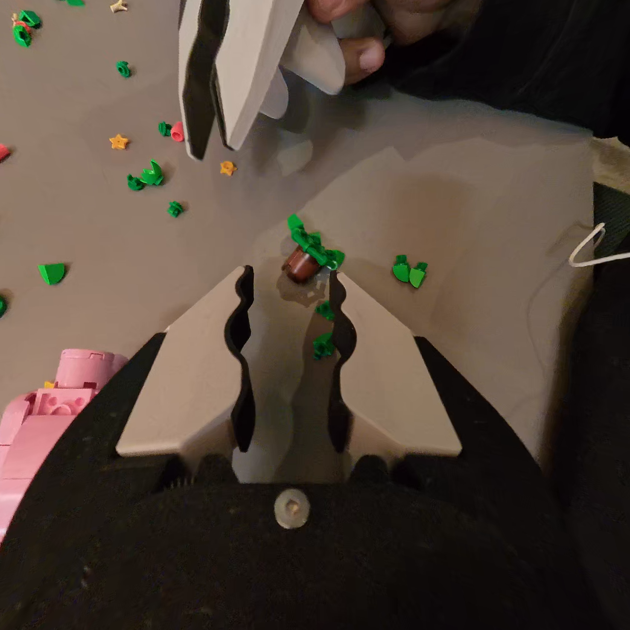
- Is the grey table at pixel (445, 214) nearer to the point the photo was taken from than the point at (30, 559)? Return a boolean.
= False
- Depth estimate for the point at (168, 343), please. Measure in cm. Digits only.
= 8.8
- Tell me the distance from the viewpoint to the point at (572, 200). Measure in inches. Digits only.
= 8.6
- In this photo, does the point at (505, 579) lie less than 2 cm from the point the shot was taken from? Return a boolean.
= False
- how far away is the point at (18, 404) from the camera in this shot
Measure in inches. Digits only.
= 3.5
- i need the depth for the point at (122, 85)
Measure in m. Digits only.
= 0.182
